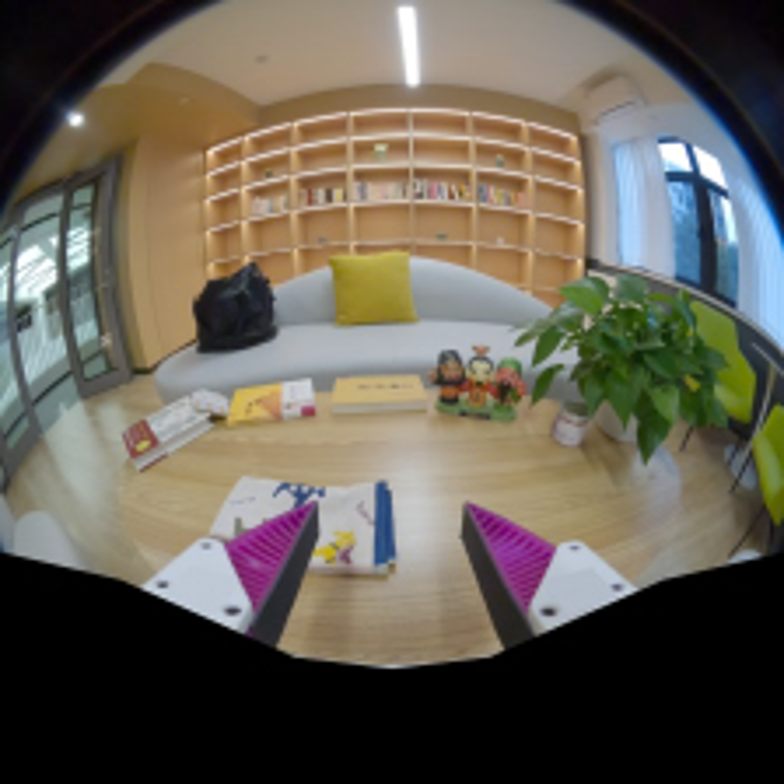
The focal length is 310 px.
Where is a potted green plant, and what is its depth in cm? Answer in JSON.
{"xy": [642, 351], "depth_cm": 35.9}
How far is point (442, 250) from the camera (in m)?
2.72
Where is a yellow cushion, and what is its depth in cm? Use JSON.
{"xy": [369, 288], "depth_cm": 143.0}
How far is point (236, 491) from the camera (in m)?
0.42
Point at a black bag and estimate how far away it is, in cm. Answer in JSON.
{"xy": [239, 313], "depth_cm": 111.3}
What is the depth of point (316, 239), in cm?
270.6
